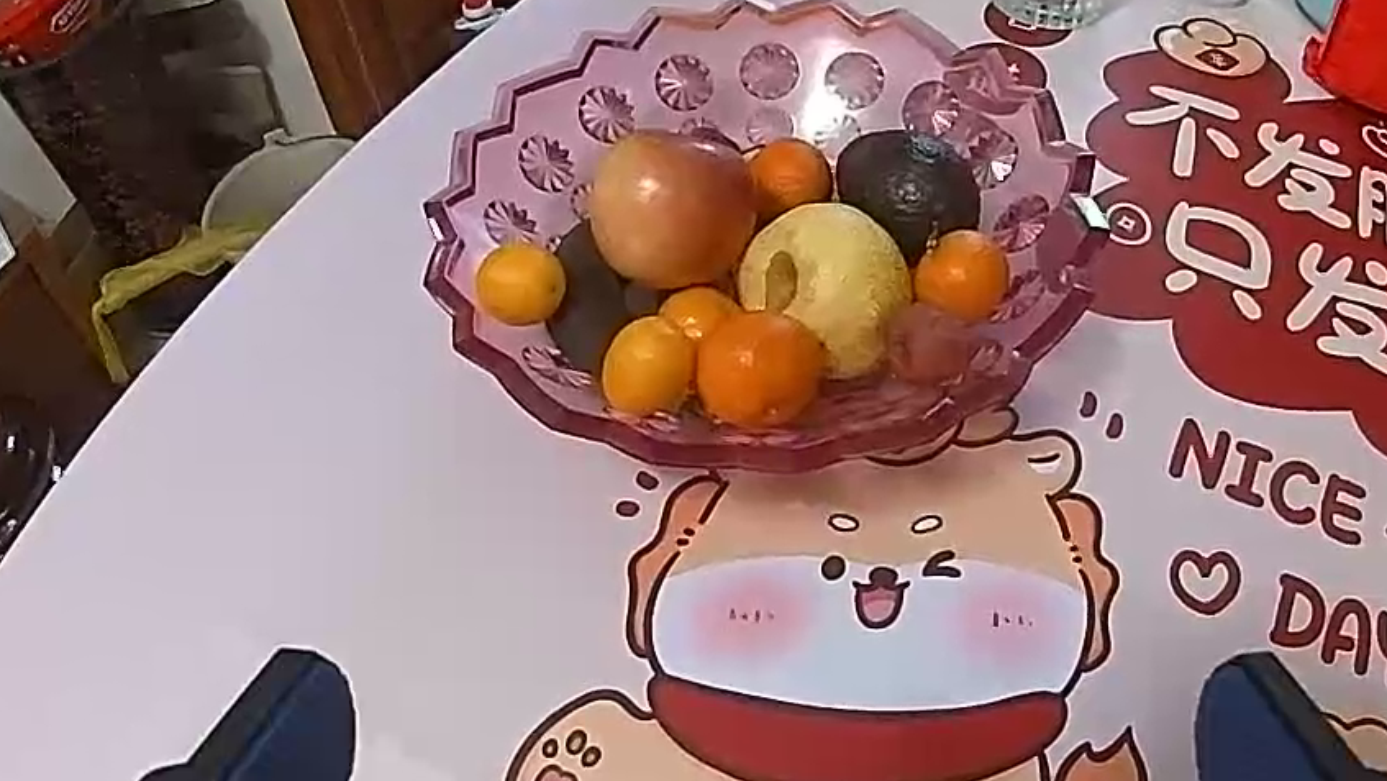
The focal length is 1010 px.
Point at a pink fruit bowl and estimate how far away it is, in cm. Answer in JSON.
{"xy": [746, 74], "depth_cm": 48.8}
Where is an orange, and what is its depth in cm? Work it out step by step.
Location: (754, 363)
Edge pixels: (695, 369), (823, 369)
Size in the image = 823 - 695 = 128 px
Real size ~ 4.6 cm
Distance from the camera = focal length * real size / size in the image = 1010 * 4.6 / 128 = 36.3 cm
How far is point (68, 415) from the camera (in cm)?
119.9
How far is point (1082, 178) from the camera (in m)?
0.398
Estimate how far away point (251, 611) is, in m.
0.365
